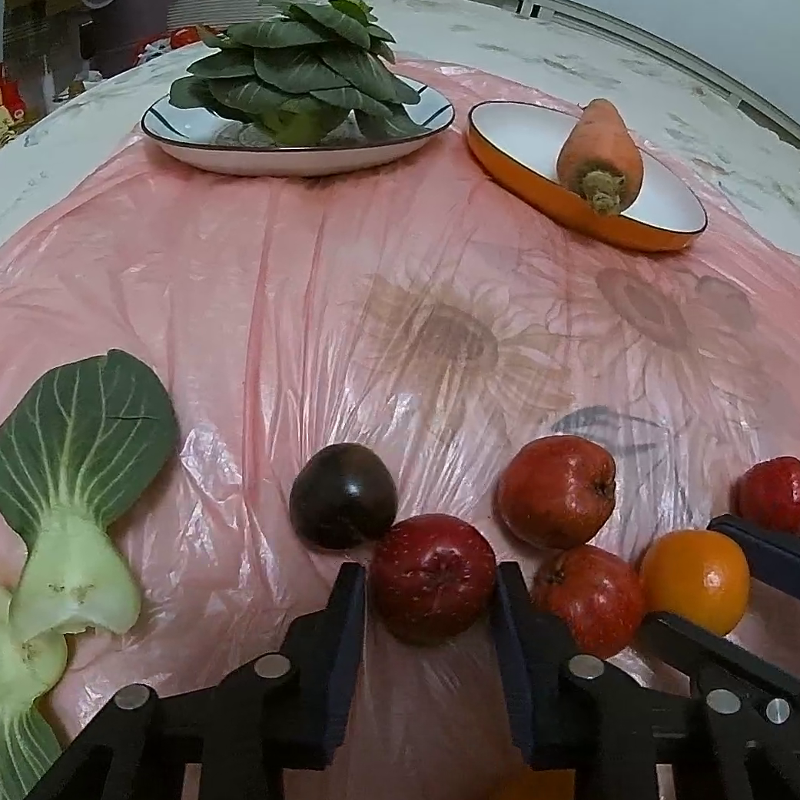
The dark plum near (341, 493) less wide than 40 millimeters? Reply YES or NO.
YES

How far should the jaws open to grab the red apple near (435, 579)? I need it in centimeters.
It's about 2.9 centimeters across.

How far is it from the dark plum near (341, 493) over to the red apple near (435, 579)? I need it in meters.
Roughly 0.029 meters in a straight line.

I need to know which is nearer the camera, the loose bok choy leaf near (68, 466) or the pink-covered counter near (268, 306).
The loose bok choy leaf sits closer.

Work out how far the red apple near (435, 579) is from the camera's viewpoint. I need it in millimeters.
Maybe 103 millimeters.

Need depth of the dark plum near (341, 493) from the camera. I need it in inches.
The camera is 4.3 inches from the dark plum near (341, 493).

